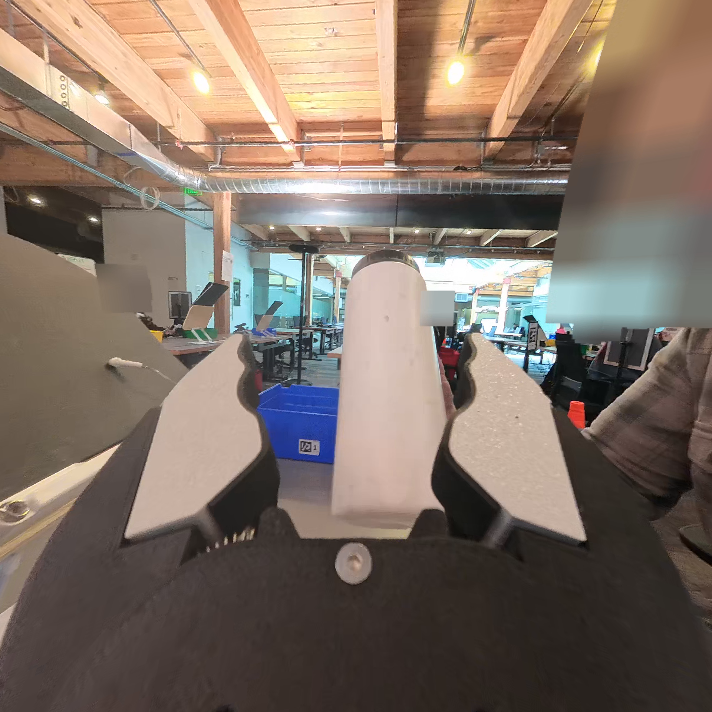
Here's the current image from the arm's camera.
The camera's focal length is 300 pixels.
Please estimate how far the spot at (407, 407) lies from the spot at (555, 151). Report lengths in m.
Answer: Best guess: 4.917 m.
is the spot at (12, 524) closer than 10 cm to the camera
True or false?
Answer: false
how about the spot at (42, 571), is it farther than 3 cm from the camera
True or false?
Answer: true
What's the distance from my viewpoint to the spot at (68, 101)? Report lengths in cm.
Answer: 252.7 cm from the camera.
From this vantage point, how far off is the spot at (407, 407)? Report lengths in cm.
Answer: Somewhere near 16.6 cm.
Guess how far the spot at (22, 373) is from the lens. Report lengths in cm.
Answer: I'd say 22.3 cm.
